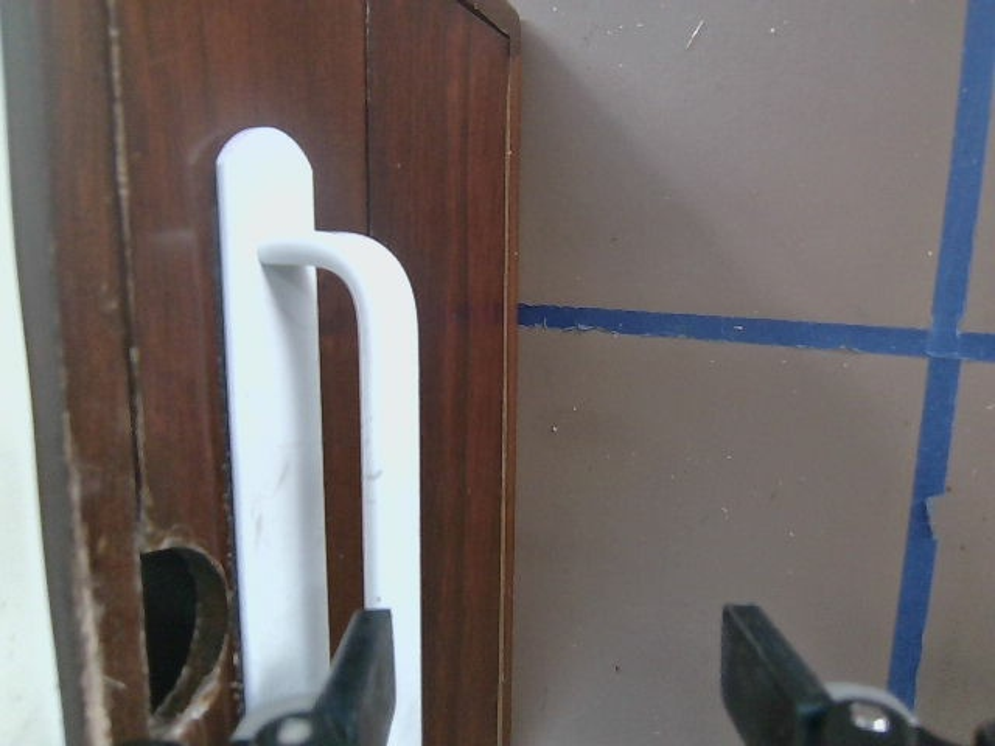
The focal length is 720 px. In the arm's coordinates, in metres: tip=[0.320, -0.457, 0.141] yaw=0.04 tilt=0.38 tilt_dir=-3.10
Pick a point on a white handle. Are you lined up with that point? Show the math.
White handle: pixel (274, 247)
Going straight down, the gripper lands at: (666, 479)
Error right in the image ~ -0.051 m
Error up in the image ~ 0.086 m
Image right, in the arm's axes = (cos(yaw), sin(yaw)) = (cos(0.04), sin(0.04)) = (0.999, 0.040)
Image up, in the arm's axes = (-sin(yaw), cos(yaw)) = (-0.040, 0.999)
Move = error right * image right + error up * image up = -0.051 * (0.999, 0.040) + 0.086 * (-0.040, 0.999) = (-0.054, 0.084) m
New position = tip + move = (0.320, -0.457) + (-0.054, 0.084) = (0.266, -0.373) m
Distance to move = sqrt((-0.054)**2 + 0.084**2) = 0.100 m
Lined up (within 0.02 m)? 0.100 >= 0.02, so no
